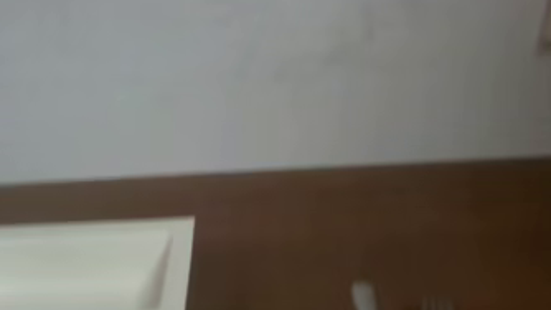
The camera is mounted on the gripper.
**Question:** dist point x=132, y=73 to point x=454, y=10? In mm, please. Leave out the unit.
**Answer:** 360

**Question:** Is point x=436, y=279 nearer to the point the photo was taken from than point x=132, y=73?
**Answer:** yes

**Question:** Straight-line distance, point x=40, y=78 to point x=170, y=101? In mm, please. Leave out the unit.
**Answer:** 153

**Question:** depth of point x=94, y=63
In mm, please. Leave out the unit.
**Answer:** 602

**Question:** Distance of point x=170, y=101 from the lens? In mm, please. Leave out the unit.
**Answer:** 627

**Question:** Give the depth of point x=454, y=10 relative to the camera. In mm, please. Leave out the unit.
**Answer:** 610

**Question:** I need to know if point x=525, y=140 is closer than 500 mm to the camera.
**Answer:** no

